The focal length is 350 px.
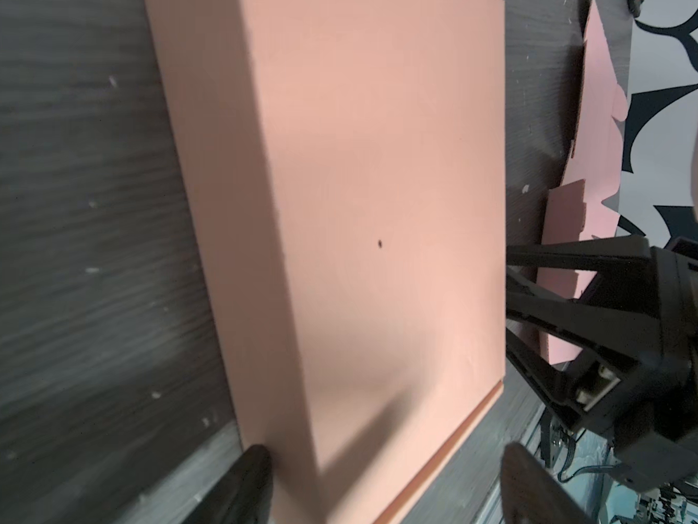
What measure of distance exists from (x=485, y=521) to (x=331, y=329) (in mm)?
279

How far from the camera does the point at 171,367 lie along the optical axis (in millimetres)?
99

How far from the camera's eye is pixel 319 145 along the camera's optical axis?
0.076 metres

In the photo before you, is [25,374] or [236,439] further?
[236,439]

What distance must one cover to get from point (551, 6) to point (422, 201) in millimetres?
246

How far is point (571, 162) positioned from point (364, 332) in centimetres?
30.0

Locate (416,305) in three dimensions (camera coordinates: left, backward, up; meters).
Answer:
(-0.021, -0.103, -0.012)

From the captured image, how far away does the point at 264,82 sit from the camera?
67mm

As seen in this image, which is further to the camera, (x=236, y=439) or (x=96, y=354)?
(x=236, y=439)

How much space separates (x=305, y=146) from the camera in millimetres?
74

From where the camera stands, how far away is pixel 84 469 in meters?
0.089

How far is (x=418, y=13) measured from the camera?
9.2cm

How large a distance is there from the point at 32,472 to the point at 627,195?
0.729 m

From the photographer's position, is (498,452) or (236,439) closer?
(236,439)

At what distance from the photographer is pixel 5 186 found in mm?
75

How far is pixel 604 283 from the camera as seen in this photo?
16.6 cm

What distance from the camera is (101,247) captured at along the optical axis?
8.6cm

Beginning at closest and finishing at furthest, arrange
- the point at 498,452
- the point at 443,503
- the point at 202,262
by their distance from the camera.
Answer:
the point at 202,262, the point at 443,503, the point at 498,452

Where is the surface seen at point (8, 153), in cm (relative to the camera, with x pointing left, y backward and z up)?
(6.5, -7.4, 1.9)

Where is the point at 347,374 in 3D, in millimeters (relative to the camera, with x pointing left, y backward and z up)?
(0, -87, -26)

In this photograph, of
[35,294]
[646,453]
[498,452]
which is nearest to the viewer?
[35,294]

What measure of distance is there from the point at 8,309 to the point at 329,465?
7.4 cm

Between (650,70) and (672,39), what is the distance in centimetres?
4.1
